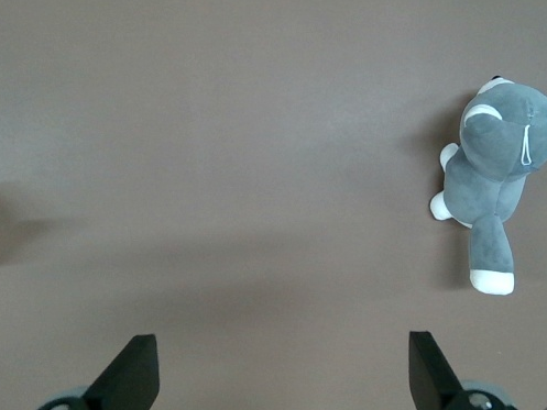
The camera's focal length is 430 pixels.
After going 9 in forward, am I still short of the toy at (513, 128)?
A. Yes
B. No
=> A
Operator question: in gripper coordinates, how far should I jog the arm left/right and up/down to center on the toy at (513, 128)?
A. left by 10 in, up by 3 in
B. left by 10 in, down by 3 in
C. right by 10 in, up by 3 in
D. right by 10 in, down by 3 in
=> C
